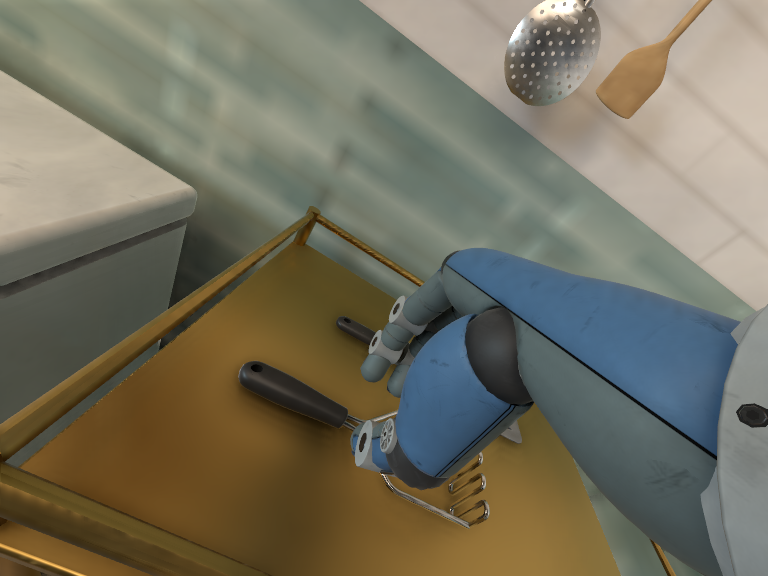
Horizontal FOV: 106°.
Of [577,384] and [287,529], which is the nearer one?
[577,384]

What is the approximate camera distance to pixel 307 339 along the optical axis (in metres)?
0.365

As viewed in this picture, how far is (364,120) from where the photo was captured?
467mm

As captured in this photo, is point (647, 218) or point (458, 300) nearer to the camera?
point (458, 300)

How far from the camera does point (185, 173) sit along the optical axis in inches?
21.99

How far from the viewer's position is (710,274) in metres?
0.502

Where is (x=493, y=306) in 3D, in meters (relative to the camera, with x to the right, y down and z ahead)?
(0.047, 0.008, 0.123)

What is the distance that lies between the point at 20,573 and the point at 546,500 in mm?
523

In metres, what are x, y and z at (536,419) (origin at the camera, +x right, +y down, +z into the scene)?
(0.273, 0.235, 0.514)

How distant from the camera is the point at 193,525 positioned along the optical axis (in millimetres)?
195

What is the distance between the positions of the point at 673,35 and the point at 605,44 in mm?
79

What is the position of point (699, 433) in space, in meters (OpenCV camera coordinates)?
(0.061, 0.028, 0.056)

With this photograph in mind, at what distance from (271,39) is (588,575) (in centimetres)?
82.5

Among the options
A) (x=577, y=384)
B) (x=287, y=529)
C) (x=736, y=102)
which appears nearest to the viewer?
(x=577, y=384)

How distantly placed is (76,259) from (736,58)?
0.875m

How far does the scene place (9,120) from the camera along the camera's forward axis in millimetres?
375

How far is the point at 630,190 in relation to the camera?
458 millimetres

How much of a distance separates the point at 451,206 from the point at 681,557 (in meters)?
0.493

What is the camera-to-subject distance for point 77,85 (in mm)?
509

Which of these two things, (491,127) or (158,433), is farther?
(491,127)

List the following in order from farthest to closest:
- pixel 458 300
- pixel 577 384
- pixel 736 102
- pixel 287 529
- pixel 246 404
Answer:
pixel 736 102, pixel 246 404, pixel 287 529, pixel 458 300, pixel 577 384

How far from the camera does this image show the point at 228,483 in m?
0.221

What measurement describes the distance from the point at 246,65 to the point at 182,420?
0.513m
